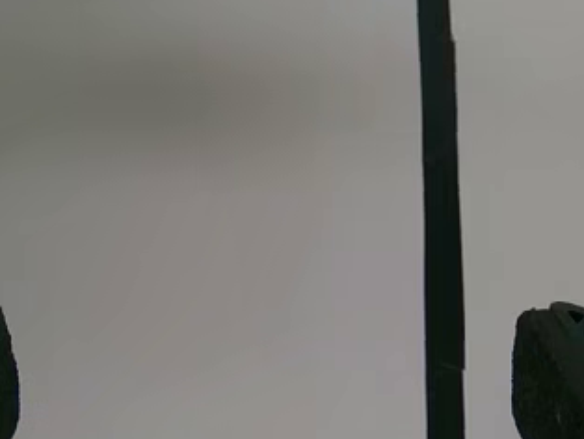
Comparing the surface at column 26, row 425 and the surface at column 374, row 17, the smaller distance from the camera belongs to the surface at column 26, row 425.
Measured point to point, the surface at column 84, row 425 and the surface at column 69, row 172 are 12.8 cm apart.
Comparing the surface at column 84, row 425 with the surface at column 583, row 15, the nearer to the camera is the surface at column 84, row 425.
